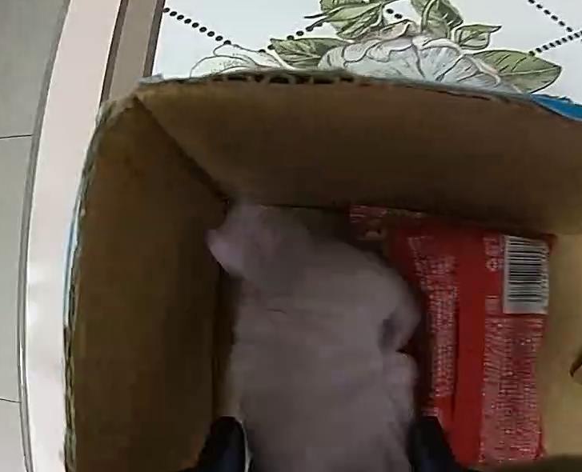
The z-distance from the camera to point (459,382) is 6 inches.
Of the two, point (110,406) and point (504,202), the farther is point (504,202).
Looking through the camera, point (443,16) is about 8 inches away.
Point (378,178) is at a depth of 6 inches.
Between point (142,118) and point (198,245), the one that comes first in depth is point (142,118).
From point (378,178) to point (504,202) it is 2 inches.
